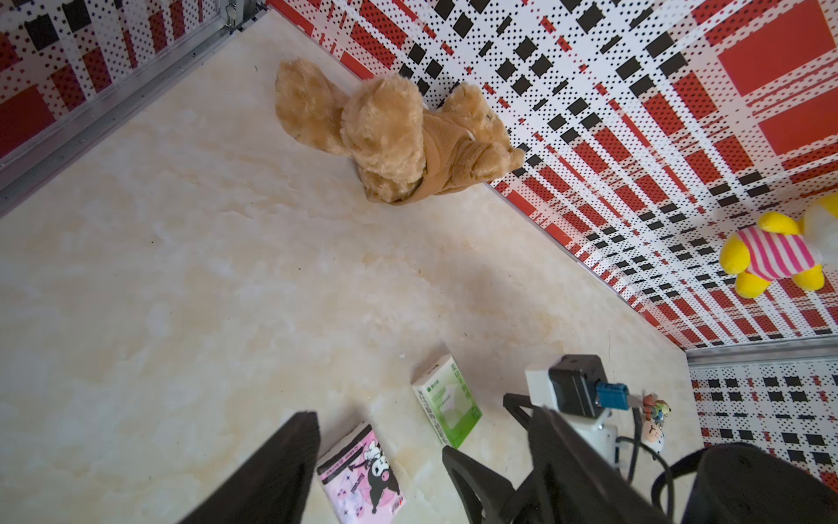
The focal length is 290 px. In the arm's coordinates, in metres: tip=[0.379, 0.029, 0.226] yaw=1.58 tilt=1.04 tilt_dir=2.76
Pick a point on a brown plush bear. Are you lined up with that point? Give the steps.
Brown plush bear: pixel (449, 146)
Going straight down, the gripper lands at: (287, 417)
Error right in the image ≈ 0.100 m
Error up in the image ≈ 0.253 m
Image right, in the arm's axes = (cos(yaw), sin(yaw)) = (cos(1.58), sin(1.58)) = (-0.009, 1.000)
Image up, in the arm's axes = (-sin(yaw), cos(yaw)) = (-1.000, -0.009)
Move = error right · image right + error up · image up = 0.100 · (-0.009, 1.000) + 0.253 · (-1.000, -0.009) = (-0.254, 0.098) m
Goal = tip + move = (0.379, 0.029) + (-0.254, 0.098) = (0.125, 0.127) m
Length of the move = √((-0.254)² + 0.098²) = 0.272 m
Lined up (within 0.02 m)? 0.272 ≥ 0.02, so no
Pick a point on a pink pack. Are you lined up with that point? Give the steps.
Pink pack: pixel (356, 475)
Going straight down, the gripper lands at: (287, 417)
Error right in the image ≈ 0.057 m
Error up in the image ≈ -0.042 m
Image right, in the arm's axes = (cos(yaw), sin(yaw)) = (cos(1.58), sin(1.58)) = (-0.009, 1.000)
Image up, in the arm's axes = (-sin(yaw), cos(yaw)) = (-1.000, -0.009)
Move = error right · image right + error up · image up = 0.057 · (-0.009, 1.000) + (-0.042) · (-1.000, -0.009) = (0.041, 0.057) m
Goal = tip + move = (0.379, 0.029) + (0.041, 0.057) = (0.420, 0.086) m
Length of the move = √(0.041² + 0.057²) = 0.070 m
Lined up (within 0.02 m)? 0.070 ≥ 0.02, so no
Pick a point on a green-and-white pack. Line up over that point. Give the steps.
Green-and-white pack: pixel (440, 388)
Going straight down, the gripper lands at: (287, 417)
Error right in the image ≈ 0.144 m
Error up in the image ≈ 0.025 m
Image right, in the arm's axes = (cos(yaw), sin(yaw)) = (cos(1.58), sin(1.58)) = (-0.009, 1.000)
Image up, in the arm's axes = (-sin(yaw), cos(yaw)) = (-1.000, -0.009)
Move = error right · image right + error up · image up = 0.144 · (-0.009, 1.000) + 0.025 · (-1.000, -0.009) = (-0.026, 0.144) m
Goal = tip + move = (0.379, 0.029) + (-0.026, 0.144) = (0.353, 0.173) m
Length of the move = √((-0.026)² + 0.144²) = 0.146 m
Lined up already (within 0.02 m)? 0.146 ≥ 0.02, so no
